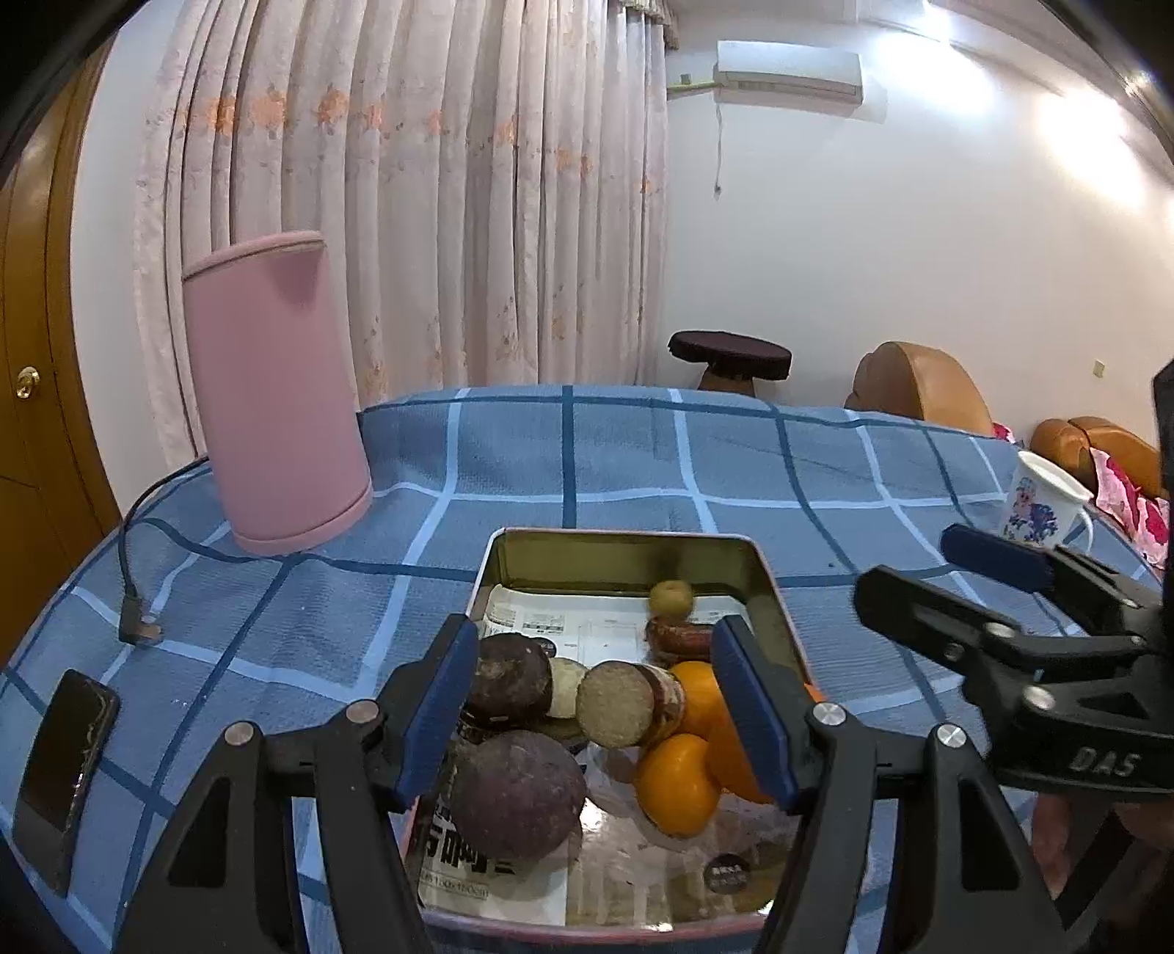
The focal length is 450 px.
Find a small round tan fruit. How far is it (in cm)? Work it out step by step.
Position in the image: (670, 601)
Edge pixels: (649, 600), (693, 600)
Span in the image = 693 - 649 = 44 px
Physical span ~ 2.5 cm
Distance = focal length * physical span / span in the image = 450 * 2.5 / 44 = 25.6 cm
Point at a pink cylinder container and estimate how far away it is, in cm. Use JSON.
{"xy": [291, 475], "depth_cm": 26.8}
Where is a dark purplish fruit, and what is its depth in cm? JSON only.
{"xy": [519, 789], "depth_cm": 11.7}
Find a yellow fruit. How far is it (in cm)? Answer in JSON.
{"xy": [679, 793], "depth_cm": 13.5}
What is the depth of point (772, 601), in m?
0.209
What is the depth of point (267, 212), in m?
0.571
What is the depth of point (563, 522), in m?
0.338
